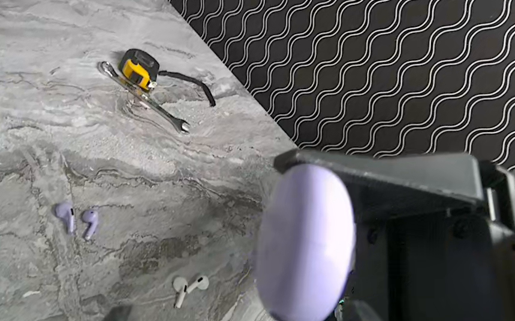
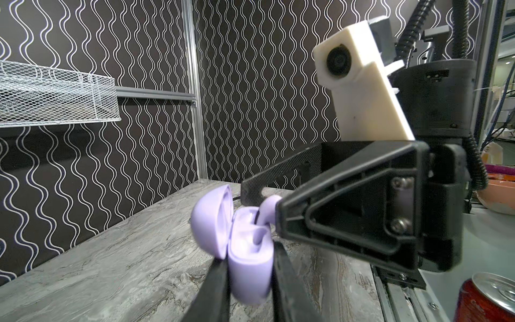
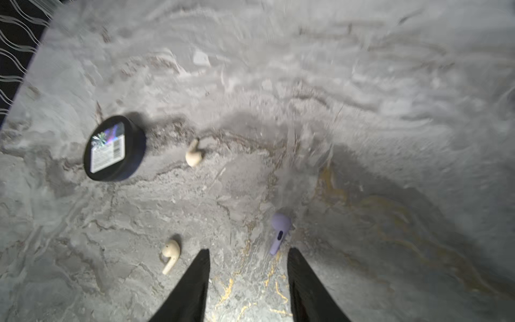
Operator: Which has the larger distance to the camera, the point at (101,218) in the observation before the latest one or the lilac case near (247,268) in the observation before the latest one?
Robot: The more distant is the point at (101,218) in the observation before the latest one.
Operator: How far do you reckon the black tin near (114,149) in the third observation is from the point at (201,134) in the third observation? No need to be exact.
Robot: ~0.11 m
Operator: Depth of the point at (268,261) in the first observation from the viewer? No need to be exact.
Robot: It's about 0.14 m away.
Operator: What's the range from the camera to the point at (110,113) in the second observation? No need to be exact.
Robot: It's 0.47 m away.
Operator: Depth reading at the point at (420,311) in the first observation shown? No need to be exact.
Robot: 0.18 m or so.
